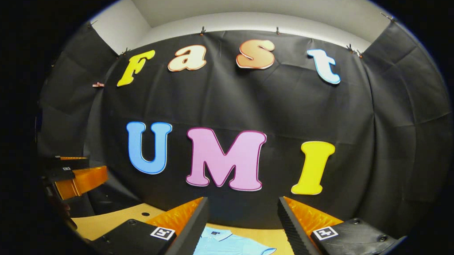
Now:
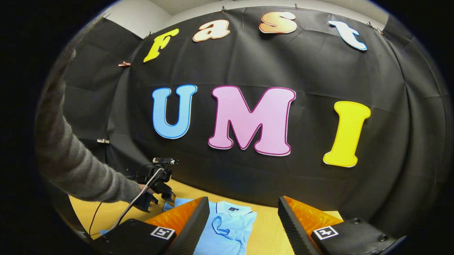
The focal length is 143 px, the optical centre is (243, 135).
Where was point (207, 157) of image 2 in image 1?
[186, 191]
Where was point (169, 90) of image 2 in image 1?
[143, 125]
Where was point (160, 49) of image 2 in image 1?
[134, 74]
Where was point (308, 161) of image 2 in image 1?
[278, 192]
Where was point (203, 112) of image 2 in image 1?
[180, 151]
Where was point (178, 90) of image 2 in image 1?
[153, 127]
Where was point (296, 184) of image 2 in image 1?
[269, 211]
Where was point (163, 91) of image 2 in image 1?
[138, 125]
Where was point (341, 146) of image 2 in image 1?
[307, 179]
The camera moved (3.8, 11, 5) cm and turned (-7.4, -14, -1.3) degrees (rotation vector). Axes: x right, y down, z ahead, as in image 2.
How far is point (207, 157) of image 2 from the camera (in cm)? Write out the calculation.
In image 1: (186, 191)
Lens distortion: too large to triangulate
Depth: about 66.1 cm
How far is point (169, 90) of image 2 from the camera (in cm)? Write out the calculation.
In image 1: (143, 125)
Lens distortion: too large to triangulate
Depth: about 63.9 cm
